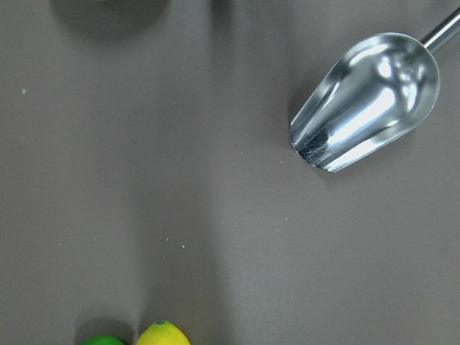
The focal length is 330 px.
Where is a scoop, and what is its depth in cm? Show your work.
Pixel: (366, 100)
Edges: (356, 43), (408, 132)
Apparent span = sqrt((408 - 356)^2 + (132 - 43)^2) = 103 px
True span ≈ 10.1 cm
Depth = focal length * true span / apparent span = 330 * 10.1 / 103 = 32.4 cm
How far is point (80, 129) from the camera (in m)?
0.37
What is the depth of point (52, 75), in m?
0.36
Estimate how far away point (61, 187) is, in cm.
37.1
